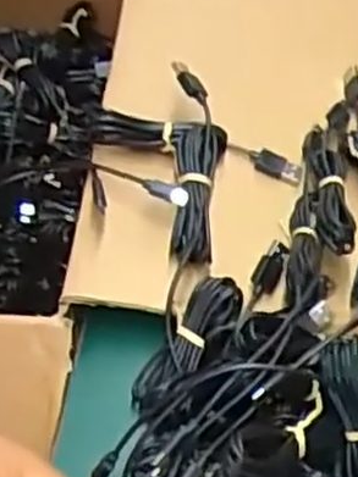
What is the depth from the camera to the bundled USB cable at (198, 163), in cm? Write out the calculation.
Opposite edges: (185, 65), (183, 265)
True size across the line of sight ≈ 12.1 cm
Size in the image = √((185 − 183)² + (265 − 65)²) = 200 px
Focal length ≈ 860 px
Depth = focal length × true size / size in the image = 860 × 12.1 / 200 = 52.0 cm
